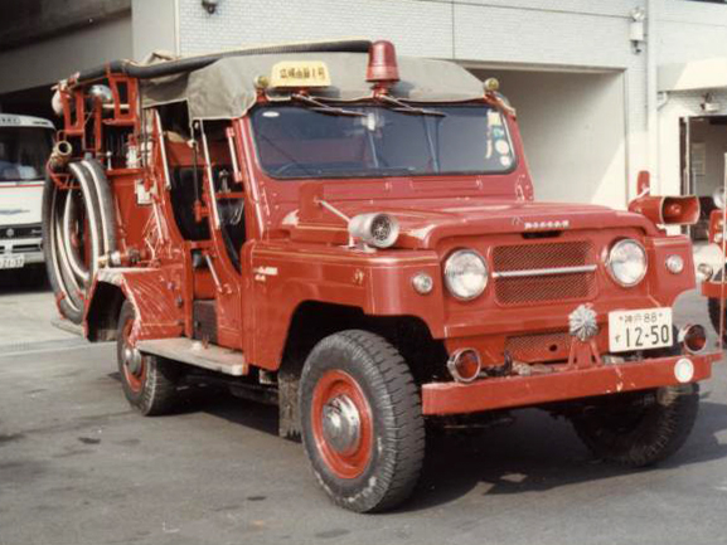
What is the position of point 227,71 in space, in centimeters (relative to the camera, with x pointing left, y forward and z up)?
(80, 719, 118)

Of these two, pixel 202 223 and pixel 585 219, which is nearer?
pixel 585 219

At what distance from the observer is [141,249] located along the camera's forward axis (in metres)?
8.67

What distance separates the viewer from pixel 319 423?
599cm

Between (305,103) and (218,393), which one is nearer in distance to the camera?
(305,103)

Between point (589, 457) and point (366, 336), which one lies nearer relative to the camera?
point (366, 336)

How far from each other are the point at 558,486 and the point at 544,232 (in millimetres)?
1281

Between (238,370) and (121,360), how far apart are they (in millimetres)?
2059

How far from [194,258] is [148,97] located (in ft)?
4.08

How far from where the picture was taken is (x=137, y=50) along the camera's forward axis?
54.8 ft

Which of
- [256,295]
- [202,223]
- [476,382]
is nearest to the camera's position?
[476,382]

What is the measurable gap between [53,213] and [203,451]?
3.73 metres

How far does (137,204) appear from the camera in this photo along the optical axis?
863 centimetres

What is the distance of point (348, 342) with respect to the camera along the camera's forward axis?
572 cm

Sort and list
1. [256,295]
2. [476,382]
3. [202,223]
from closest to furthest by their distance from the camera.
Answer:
1. [476,382]
2. [256,295]
3. [202,223]

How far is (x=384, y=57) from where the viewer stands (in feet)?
23.4

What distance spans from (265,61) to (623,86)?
15.4 metres

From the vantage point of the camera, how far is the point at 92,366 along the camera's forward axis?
10571mm

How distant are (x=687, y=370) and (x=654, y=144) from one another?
16.7 metres

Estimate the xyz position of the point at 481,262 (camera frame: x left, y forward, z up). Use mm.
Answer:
(-556, 5750, 47)

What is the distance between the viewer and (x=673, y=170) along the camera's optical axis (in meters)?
22.5

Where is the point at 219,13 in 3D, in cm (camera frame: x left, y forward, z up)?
(189, 1615, 342)

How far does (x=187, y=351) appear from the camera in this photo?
7.40m
